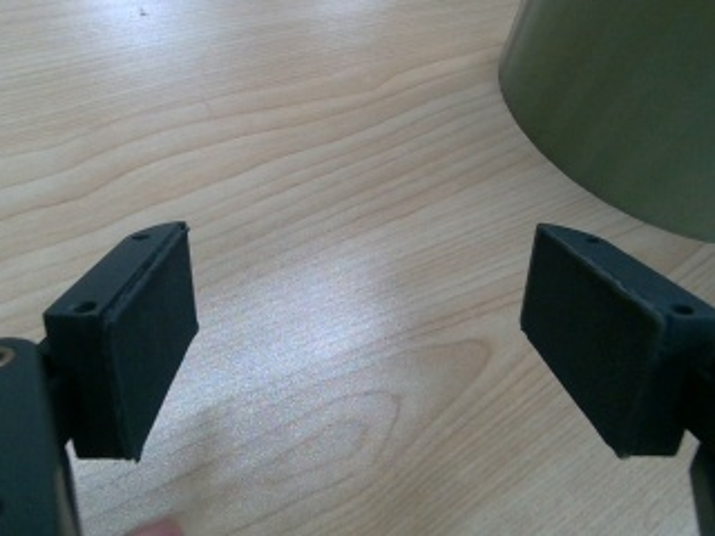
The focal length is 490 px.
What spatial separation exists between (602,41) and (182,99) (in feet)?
0.532

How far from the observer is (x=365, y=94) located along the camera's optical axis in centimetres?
22.0

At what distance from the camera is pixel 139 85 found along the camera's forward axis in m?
0.197

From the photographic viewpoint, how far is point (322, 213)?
0.588 ft

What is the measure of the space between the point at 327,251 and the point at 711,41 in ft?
0.445

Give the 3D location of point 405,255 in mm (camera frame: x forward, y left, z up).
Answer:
(176, -17, 4)

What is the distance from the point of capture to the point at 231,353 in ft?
0.473

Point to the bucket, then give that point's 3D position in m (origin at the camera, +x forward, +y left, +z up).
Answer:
[664,110], at (0.173, -0.107, 0.055)

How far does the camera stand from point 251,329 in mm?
150

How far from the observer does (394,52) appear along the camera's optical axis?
24.2 cm

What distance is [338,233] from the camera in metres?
0.176

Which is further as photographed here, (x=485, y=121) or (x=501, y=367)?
(x=485, y=121)

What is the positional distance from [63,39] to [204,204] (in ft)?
0.367

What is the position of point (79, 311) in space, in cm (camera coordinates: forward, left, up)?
(7.0, 4.2, -0.7)

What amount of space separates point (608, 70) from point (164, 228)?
0.549 ft

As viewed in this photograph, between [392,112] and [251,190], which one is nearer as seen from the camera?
[251,190]

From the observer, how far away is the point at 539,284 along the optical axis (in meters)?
0.105

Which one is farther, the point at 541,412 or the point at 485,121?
the point at 485,121
